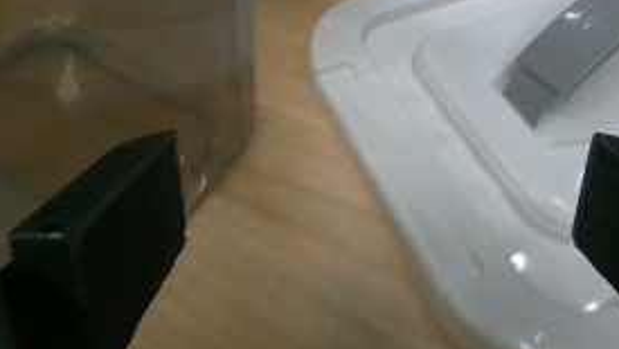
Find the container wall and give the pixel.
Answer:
(43,37)

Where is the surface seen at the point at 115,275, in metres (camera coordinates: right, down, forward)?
(-0.027, 0.014, 0.072)

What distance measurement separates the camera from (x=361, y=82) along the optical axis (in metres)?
0.18

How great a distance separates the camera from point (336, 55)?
0.19 m

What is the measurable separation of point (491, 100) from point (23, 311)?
0.16 m

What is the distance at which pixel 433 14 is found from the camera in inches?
8.18

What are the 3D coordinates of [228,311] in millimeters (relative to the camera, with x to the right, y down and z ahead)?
(-23, 39, 146)

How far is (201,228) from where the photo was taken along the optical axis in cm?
16.1

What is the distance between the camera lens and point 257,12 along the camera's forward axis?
0.22 m

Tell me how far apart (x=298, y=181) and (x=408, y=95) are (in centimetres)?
5.2

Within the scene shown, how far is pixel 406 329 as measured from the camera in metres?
0.14

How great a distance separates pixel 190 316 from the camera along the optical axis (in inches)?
5.72

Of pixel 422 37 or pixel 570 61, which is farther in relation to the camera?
pixel 422 37

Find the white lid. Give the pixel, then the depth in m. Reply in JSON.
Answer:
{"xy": [485, 194], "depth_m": 0.155}

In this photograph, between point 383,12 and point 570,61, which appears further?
point 383,12

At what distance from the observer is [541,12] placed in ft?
0.69

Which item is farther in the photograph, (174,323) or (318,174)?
(318,174)

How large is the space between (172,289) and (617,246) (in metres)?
0.12
